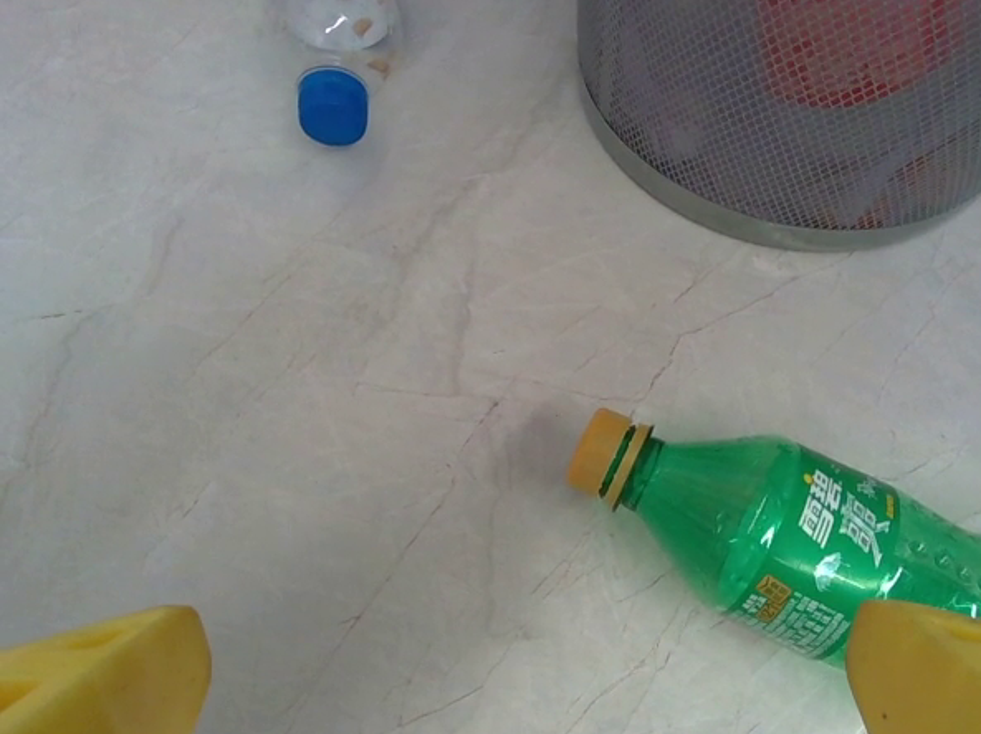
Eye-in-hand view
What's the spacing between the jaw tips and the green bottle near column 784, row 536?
11.8 centimetres
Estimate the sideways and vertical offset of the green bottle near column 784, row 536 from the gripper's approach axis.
right by 7.5 centimetres, then down by 4.5 centimetres
